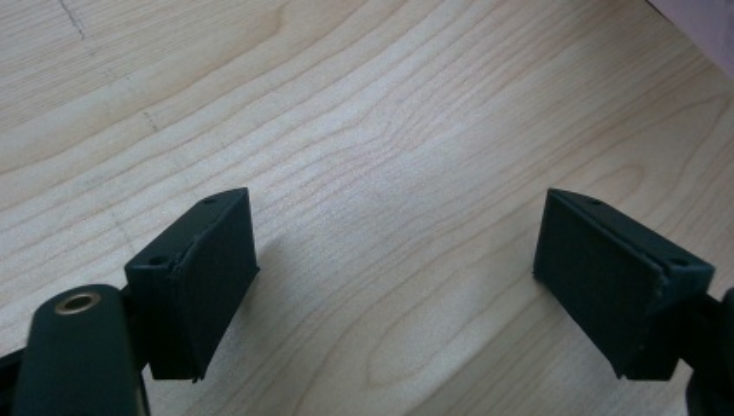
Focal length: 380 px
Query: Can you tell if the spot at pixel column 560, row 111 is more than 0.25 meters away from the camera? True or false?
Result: false
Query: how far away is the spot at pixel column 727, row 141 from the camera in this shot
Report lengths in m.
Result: Somewhere near 0.121 meters.
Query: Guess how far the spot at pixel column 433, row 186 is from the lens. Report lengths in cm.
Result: 11.2 centimeters.
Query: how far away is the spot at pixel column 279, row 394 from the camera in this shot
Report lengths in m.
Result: I'd say 0.087 meters.
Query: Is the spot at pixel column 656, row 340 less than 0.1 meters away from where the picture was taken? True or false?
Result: true
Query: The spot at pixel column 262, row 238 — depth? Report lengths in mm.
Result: 105 millimeters, roughly.
